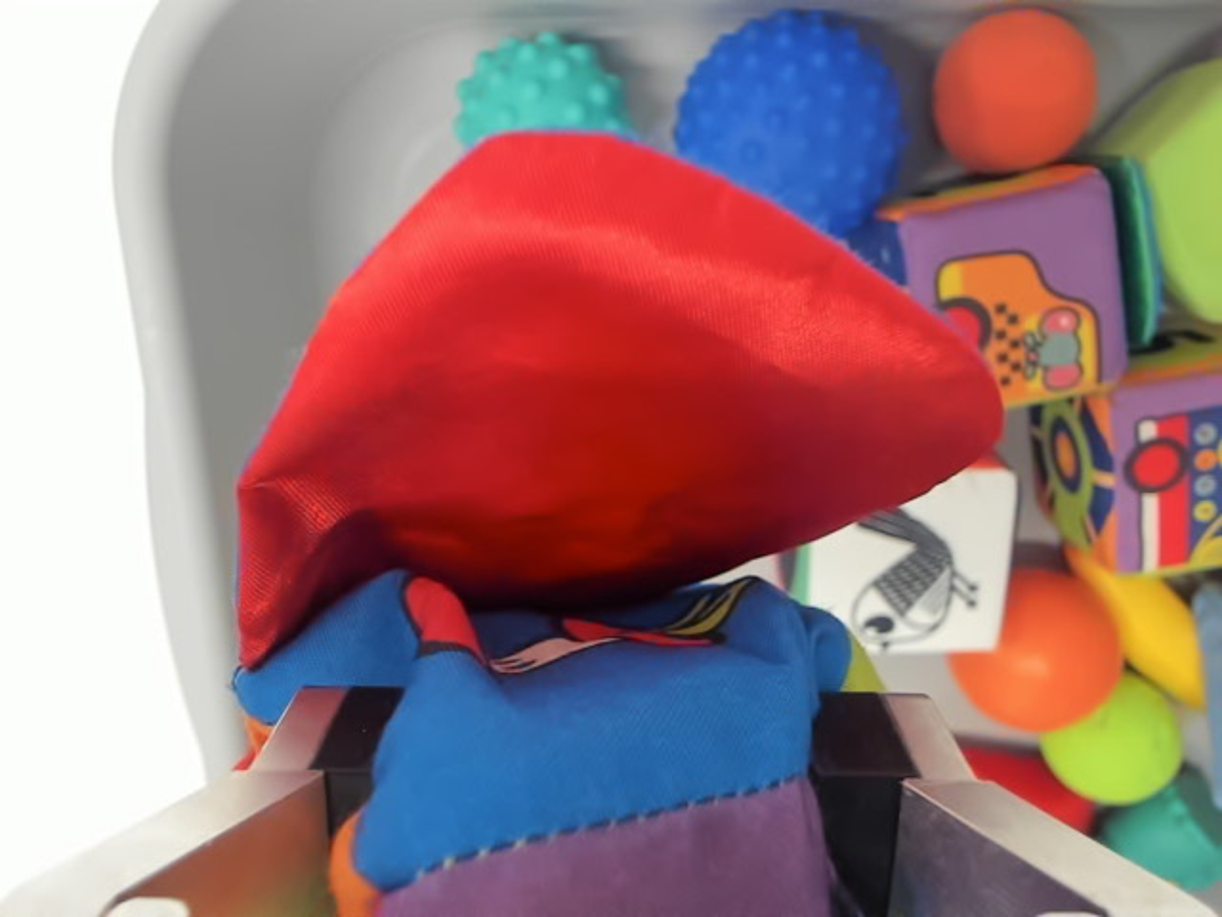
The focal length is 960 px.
Q1. Horizontally speaking, is the lime green ball located at (1117, 755) between the blue ball located at (791, 106) and the right edge of the image?
A1. Yes.

Q2. In a mirrored, selfie-style preview of this shot, which way from the blue ball located at (791, 106) is the smooth orange ball located at (1016, 85): left or right?
A2. Left.

Q3. If the image were cropped to keep only x >= width / 2, would the lime green ball located at (1117, 755) be cut out?
A3. No.

Q4. Would the NumPy slice img[:, :img.shape[1] // 2] include the smooth orange ball located at (1016, 85)?
A4. No.

